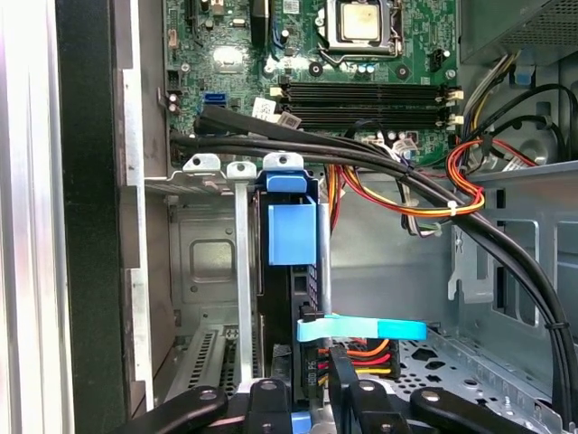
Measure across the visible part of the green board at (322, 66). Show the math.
True size ≈ 24.3 cm
Endpoints: (167, 66), (455, 66)
Size in the image = 455 - 167 = 288 px
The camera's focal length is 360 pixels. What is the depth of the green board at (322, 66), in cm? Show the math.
Depth = focal length * true size / size in the image = 360 * 24.3 / 288 = 30.4 cm
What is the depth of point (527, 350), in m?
0.239
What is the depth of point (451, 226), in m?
0.289
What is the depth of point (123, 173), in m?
0.133
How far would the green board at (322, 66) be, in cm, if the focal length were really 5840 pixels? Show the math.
Depth = focal length * true size / size in the image = 5840 * 24.3 / 288 = 492.8 cm
